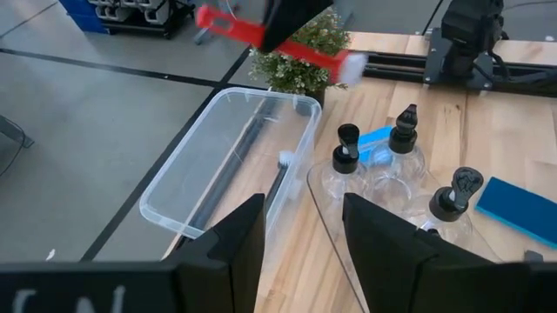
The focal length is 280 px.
- From the camera's point of view, is the surface at x=63, y=123 or the surface at x=489, y=169 farther away? Return JSON.
- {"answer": "surface at x=63, y=123"}
- Now determine: the surface at x=245, y=39 or the surface at x=282, y=61, which is farther from the camera? Return JSON.
- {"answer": "surface at x=282, y=61"}
- Please determine how far apart the surface at x=117, y=223 and the surface at x=63, y=123 are. (Unit: m) Return JSON.
- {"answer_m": 1.25}
- Using depth, how far is the surface at x=489, y=169 from the surface at x=23, y=188 in m? Return JSON.
- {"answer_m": 2.54}
- Given 3 metres, is the surface at x=117, y=223 nearer the camera than that? Return JSON.
- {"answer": true}
- Along the viewing direction, how far away is the surface at x=202, y=55 in m? Return JSON.
- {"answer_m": 2.53}
- does the surface at x=23, y=188 exceed 0.8 metres in distance from the camera
Return JSON.
- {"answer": true}
- Determine the distance from the surface at x=202, y=55 to the surface at x=282, y=61. (Unit: m) Return JSON.
- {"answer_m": 2.30}
